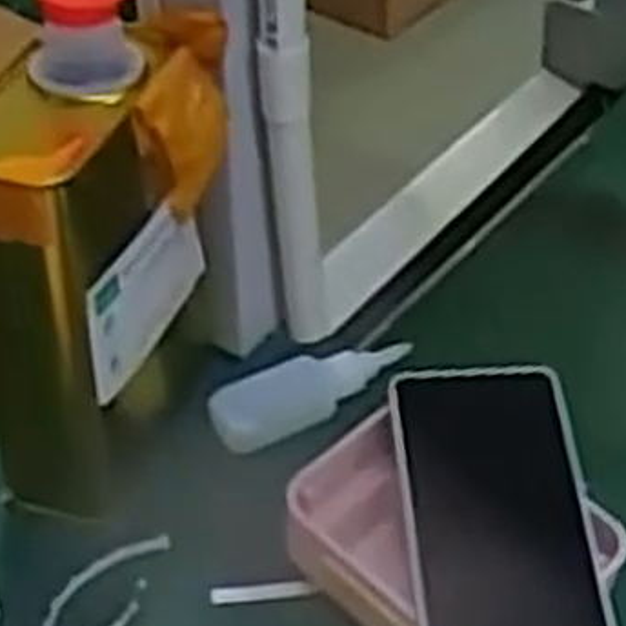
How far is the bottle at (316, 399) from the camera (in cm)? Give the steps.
Edge pixels: (213, 428), (412, 345)
Physical span ≈ 10.9 cm
Span in the image = √((412 - 213)² + (428 - 345)²) = 216 px
Focal length ≈ 1450 px
Distance = focal length · physical span / span in the image = 1450 · 10.9 / 216 = 73.2 cm
